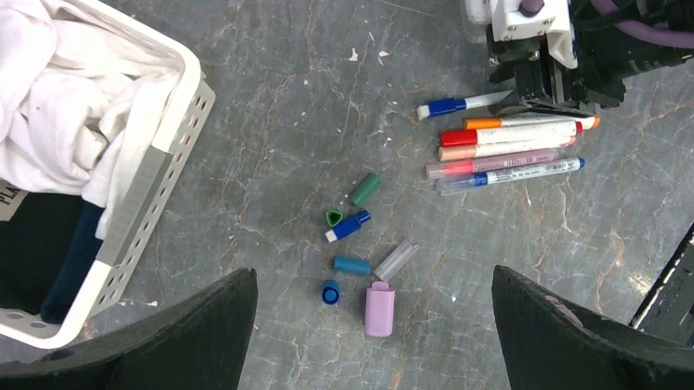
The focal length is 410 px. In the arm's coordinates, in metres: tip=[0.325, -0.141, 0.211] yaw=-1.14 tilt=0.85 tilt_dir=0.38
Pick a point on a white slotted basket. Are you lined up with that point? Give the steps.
White slotted basket: pixel (153, 187)
Going straight down, the gripper lands at: (359, 239)
Offset right in the image ≈ -0.133 m
Offset up in the image ≈ 0.040 m
Image right, in the arm's axes = (cos(yaw), sin(yaw)) = (cos(-1.14), sin(-1.14)) = (0.418, -0.909)
Image up, in the arm's axes = (-sin(yaw), cos(yaw)) = (0.909, 0.418)
Move = offset right × image right + offset up × image up = -0.133 × (0.418, -0.909) + 0.040 × (0.909, 0.418) = (-0.019, 0.138) m
New position = tip + move = (0.325, -0.141) + (-0.019, 0.138) = (0.306, -0.003) m
Length of the move = √((-0.019)² + 0.138²) = 0.139 m
Lined up (within 0.02 m)? 0.139 ≥ 0.02, so no
